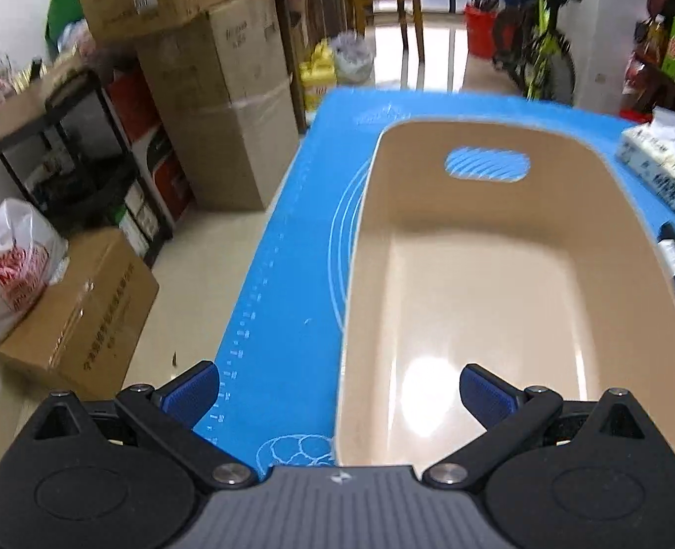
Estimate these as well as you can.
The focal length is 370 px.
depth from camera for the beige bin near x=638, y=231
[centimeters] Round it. The beige bin near x=638, y=231 sits about 20 centimeters away.
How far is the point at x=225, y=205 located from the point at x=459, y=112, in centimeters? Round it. Estimated: 81 centimeters.
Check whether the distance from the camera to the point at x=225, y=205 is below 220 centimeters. yes
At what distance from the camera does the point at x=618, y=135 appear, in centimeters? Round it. That's 46 centimeters.
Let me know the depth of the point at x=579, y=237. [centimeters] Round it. It's roughly 29 centimeters from the lens.
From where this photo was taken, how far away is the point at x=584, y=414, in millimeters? Approximately 76 millimeters.
